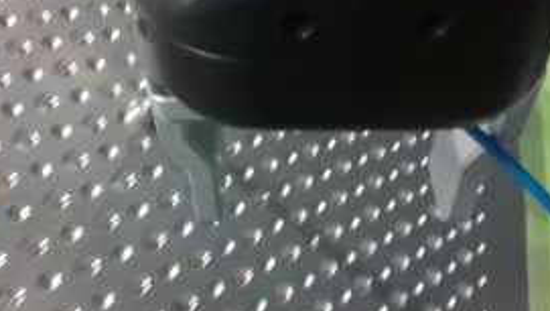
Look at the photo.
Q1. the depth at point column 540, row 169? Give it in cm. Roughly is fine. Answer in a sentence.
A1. It's about 40 centimeters away.

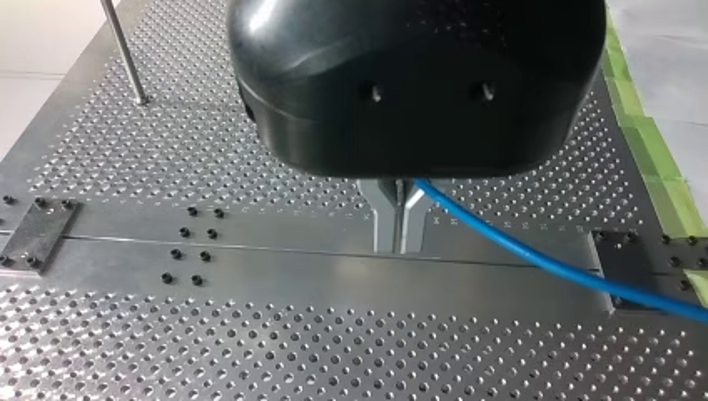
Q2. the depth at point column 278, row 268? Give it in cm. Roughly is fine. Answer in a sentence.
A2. It's about 53 centimeters away.

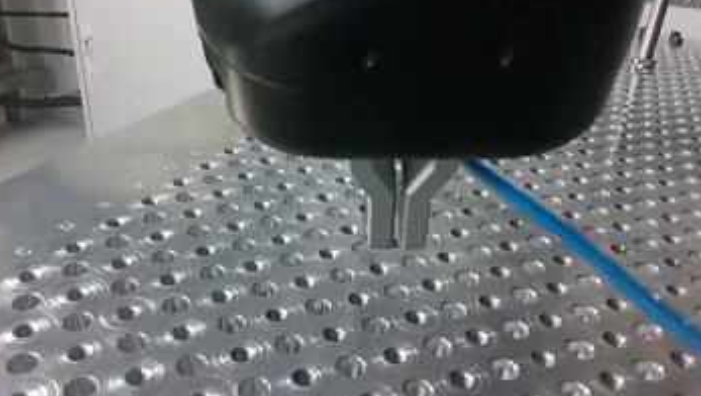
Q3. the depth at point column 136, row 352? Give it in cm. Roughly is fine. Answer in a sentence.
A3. It's about 17 centimeters away.

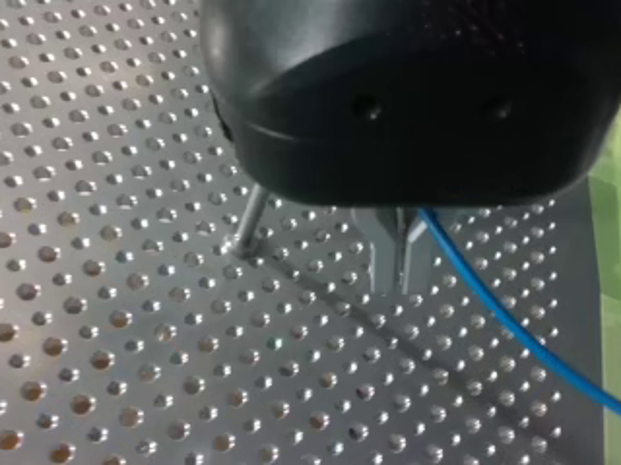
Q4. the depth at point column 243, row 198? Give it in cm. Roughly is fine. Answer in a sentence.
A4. It's about 33 centimeters away.

